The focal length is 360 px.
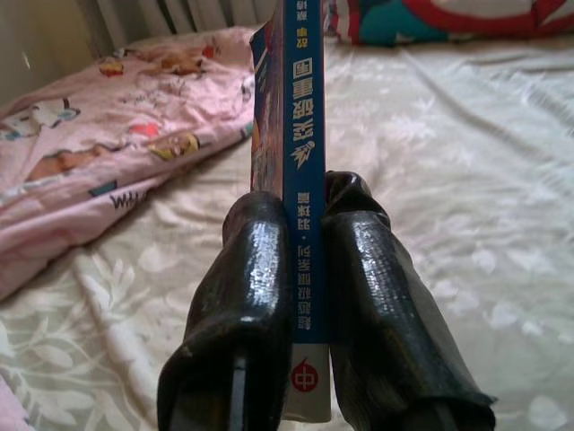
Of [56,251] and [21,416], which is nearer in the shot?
[21,416]

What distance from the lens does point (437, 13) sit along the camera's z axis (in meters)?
0.833

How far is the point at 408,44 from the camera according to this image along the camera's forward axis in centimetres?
89.6

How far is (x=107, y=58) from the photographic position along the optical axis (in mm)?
1016

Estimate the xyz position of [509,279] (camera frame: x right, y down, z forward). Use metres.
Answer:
(0.201, 0.061, 0.317)

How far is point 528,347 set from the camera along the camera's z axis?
26.7cm

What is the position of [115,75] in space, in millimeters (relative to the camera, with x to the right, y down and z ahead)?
(-436, -347, 912)

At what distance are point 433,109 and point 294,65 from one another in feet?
1.910

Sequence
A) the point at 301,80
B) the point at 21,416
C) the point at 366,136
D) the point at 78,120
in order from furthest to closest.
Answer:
the point at 78,120, the point at 366,136, the point at 21,416, the point at 301,80

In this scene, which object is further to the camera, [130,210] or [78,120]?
[78,120]

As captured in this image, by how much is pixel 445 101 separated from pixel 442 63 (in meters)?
0.202

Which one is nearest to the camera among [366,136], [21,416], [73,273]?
[21,416]

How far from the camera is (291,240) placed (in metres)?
0.081

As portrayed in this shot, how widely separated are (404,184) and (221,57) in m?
0.673

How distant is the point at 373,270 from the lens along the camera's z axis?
63 millimetres

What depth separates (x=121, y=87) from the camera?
84.0 centimetres

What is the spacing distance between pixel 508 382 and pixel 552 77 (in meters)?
0.622

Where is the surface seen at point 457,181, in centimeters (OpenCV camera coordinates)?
(21.4, -3.7, 44.0)

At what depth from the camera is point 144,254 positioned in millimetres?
399

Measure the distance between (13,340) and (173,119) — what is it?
0.435m

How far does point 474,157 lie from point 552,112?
0.185 meters

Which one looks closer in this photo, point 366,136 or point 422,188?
point 422,188

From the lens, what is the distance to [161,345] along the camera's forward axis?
0.983 feet
